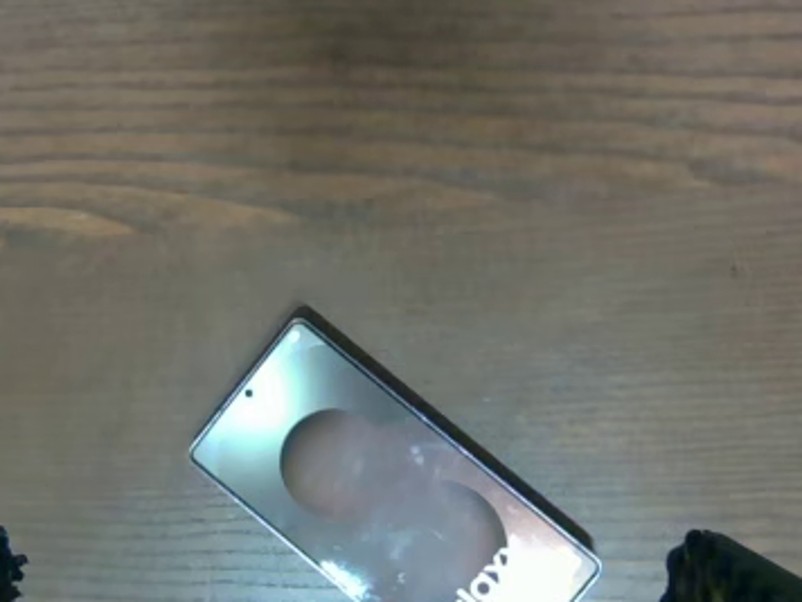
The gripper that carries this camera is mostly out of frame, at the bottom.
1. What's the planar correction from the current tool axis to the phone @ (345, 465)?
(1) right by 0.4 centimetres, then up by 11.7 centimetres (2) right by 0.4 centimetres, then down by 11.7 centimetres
2
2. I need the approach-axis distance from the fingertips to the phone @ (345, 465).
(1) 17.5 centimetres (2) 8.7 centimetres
1
